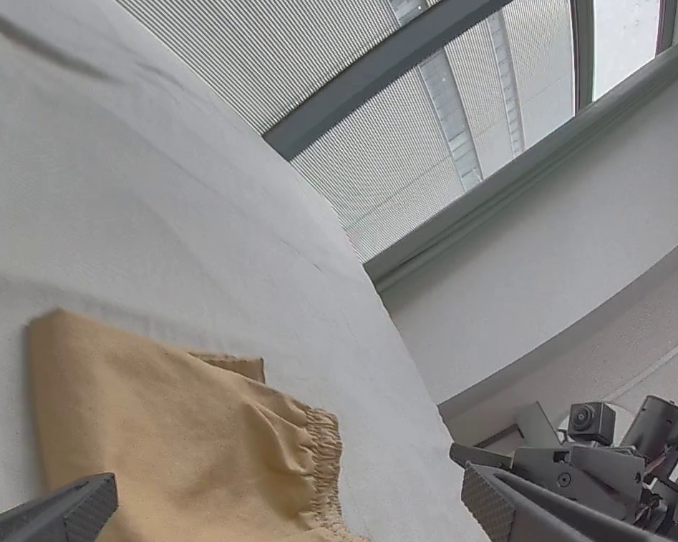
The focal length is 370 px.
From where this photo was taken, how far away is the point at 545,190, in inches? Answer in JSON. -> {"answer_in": 78.2}
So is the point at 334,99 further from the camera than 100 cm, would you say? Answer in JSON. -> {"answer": true}
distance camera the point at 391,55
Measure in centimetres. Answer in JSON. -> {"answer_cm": 130.1}
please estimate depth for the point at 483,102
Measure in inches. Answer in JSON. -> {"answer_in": 64.3}
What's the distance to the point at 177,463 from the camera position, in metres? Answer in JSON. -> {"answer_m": 0.177}
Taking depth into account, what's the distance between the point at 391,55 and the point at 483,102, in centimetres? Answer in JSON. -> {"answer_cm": 57.9}
